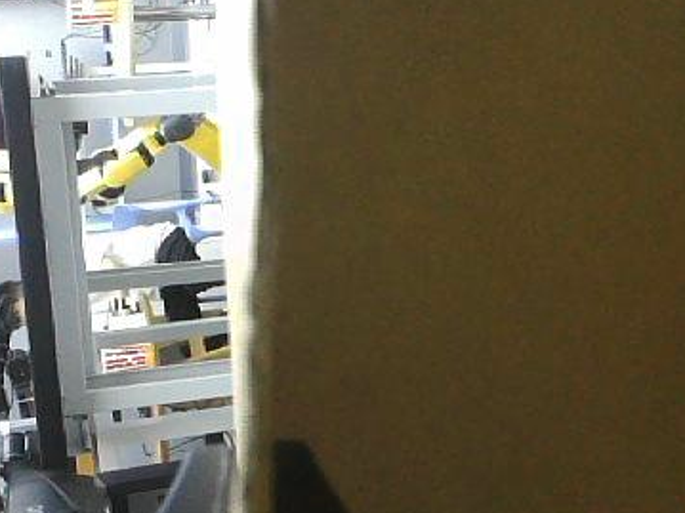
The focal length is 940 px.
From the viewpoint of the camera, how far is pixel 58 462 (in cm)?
183.1

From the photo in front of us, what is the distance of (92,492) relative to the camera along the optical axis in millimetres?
1716

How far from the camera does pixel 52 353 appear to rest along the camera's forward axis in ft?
5.757

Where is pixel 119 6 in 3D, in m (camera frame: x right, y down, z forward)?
(-0.804, -0.905, 3.358)

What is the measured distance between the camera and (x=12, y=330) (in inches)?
96.12

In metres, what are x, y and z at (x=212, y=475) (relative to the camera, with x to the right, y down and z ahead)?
(-0.015, 0.025, 0.105)

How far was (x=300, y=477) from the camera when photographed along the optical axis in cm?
10.5

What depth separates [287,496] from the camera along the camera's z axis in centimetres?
10.0

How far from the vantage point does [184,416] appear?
218.1 centimetres

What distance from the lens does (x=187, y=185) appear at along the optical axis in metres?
4.960

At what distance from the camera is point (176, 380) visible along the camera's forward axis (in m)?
1.972
